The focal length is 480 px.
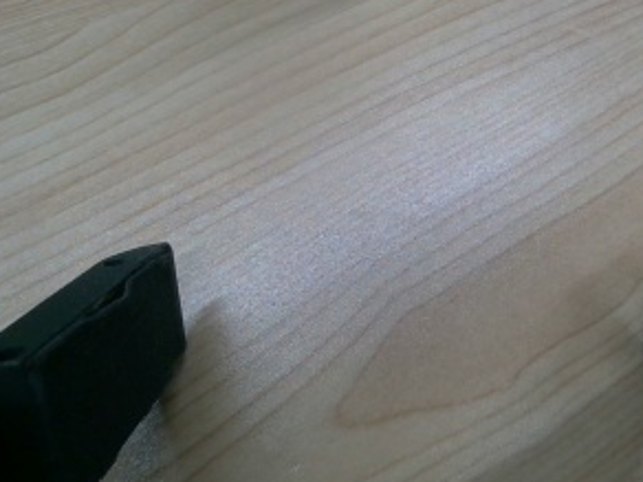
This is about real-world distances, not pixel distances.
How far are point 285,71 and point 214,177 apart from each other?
0.122 feet

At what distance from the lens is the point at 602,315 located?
9.6 centimetres

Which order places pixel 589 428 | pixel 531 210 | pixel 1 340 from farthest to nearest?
pixel 531 210 > pixel 589 428 > pixel 1 340

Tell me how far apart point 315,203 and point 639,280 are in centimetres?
7.5

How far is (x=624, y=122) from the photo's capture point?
117 millimetres

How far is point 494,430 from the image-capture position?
0.291 ft

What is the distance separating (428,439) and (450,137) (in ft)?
0.233

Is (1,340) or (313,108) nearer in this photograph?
(1,340)

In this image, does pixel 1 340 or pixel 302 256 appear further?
pixel 302 256

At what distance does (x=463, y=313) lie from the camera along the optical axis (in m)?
0.099

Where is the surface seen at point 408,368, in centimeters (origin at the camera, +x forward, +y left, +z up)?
(9.5, -1.8, -2.6)

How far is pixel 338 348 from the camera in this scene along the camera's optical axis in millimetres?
98

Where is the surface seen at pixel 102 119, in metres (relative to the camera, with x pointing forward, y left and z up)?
(0.128, 0.056, 0.031)

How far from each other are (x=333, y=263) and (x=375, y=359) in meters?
0.023

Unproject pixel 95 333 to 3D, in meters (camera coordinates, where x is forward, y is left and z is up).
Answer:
(0.067, 0.030, -0.012)

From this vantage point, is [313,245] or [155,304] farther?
[313,245]

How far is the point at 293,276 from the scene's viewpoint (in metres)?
0.105

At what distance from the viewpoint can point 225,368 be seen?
98mm

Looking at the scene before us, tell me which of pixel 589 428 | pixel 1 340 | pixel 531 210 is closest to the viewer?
pixel 1 340

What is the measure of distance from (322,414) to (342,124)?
0.070m

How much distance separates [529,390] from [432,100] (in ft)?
0.247

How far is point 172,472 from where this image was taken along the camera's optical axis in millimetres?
91

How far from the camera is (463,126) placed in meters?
0.119
